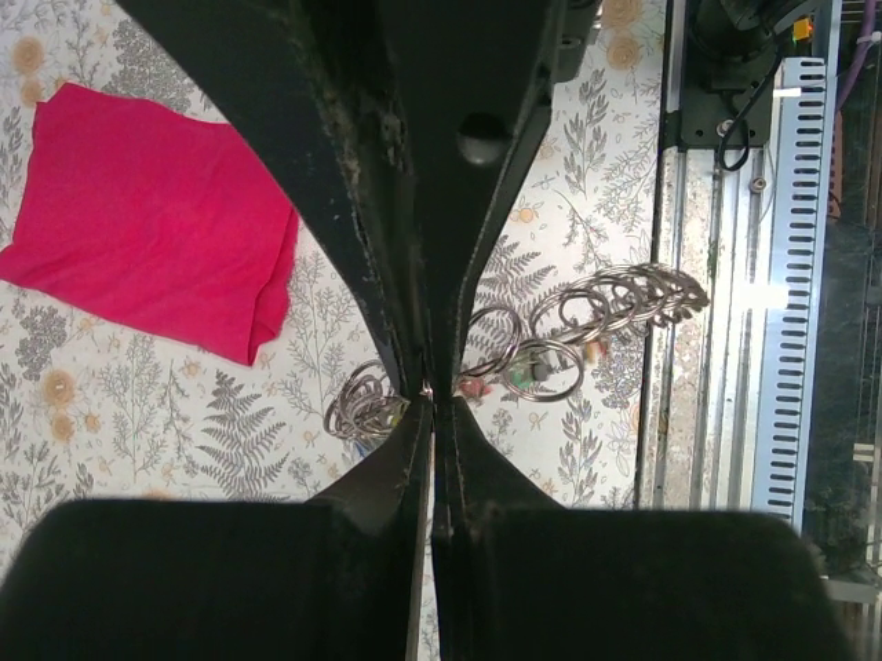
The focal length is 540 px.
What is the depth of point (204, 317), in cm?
51.5
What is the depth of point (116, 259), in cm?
53.5
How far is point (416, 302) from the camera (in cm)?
11.3
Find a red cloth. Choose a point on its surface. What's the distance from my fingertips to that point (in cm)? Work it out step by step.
Where the fingertips would meet: at (430, 404), depth: about 14.9 cm
Red cloth: at (155, 226), depth: about 52.4 cm
Forward = object depth - fingertip depth = 52.4 - 14.9 = 37.5 cm
Right of the fingertips: about -28.2 cm
Down from the fingertips: about -12.9 cm
Straight-line distance = sqrt(forward^2 + right^2 + down^2) = sqrt(37.5^2 + (-28.2)^2 + (-12.9)^2) = 48.7 cm
